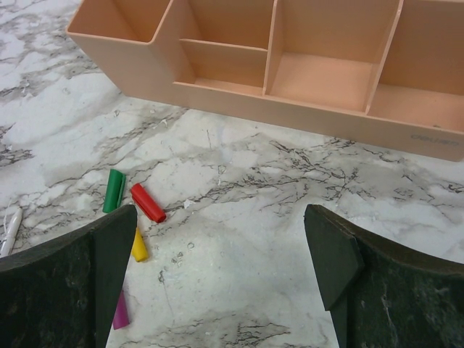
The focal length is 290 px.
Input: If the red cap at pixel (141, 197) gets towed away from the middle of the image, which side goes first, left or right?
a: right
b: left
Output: b: left
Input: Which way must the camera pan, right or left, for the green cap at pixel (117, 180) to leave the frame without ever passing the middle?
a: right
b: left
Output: a: right
